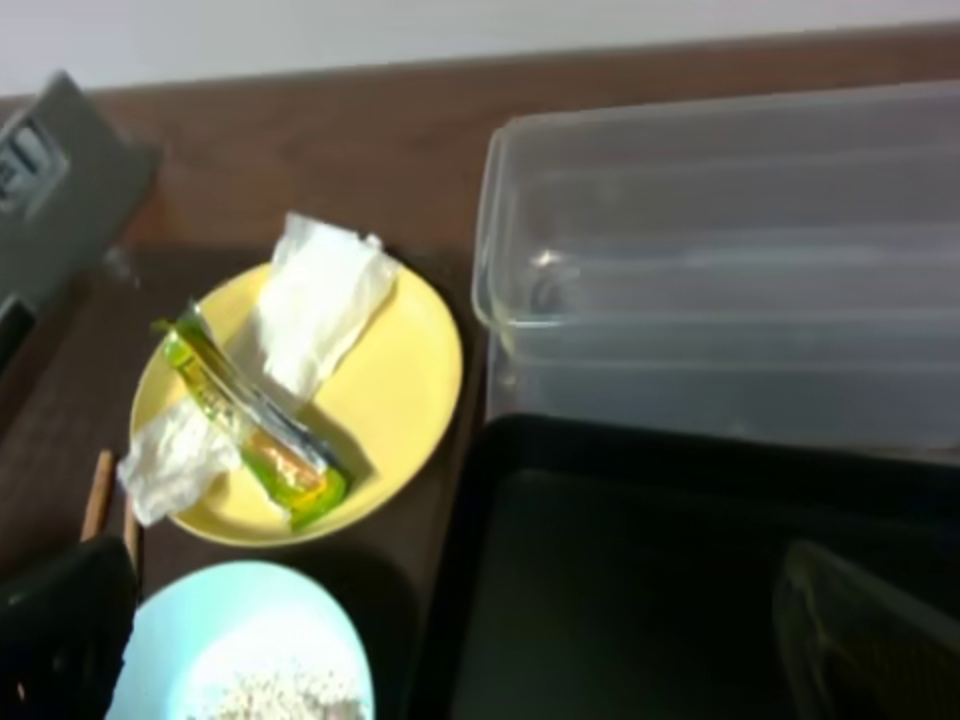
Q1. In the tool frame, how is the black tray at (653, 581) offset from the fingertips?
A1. 8.9 centimetres right; 13.4 centimetres down; 14.5 centimetres forward.

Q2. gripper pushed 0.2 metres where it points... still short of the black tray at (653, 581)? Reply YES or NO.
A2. NO.

